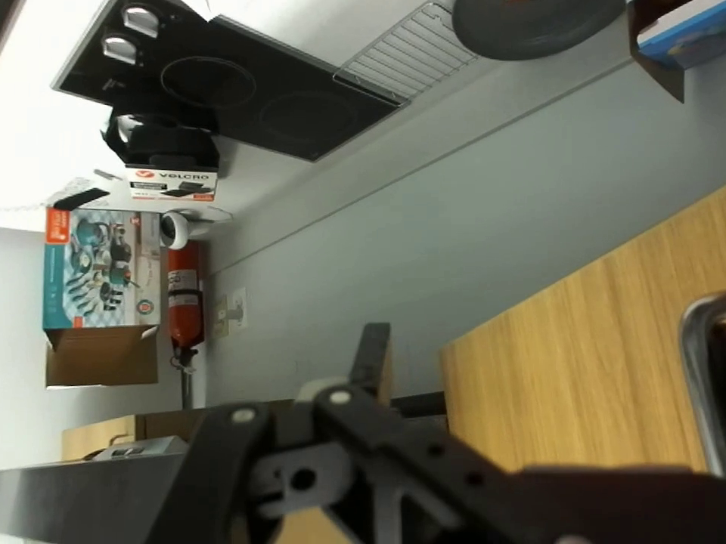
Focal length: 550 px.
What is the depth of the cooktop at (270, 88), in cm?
87.8
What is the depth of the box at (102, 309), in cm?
134.7
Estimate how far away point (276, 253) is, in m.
1.413
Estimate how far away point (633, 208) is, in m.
0.827
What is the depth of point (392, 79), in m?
0.962
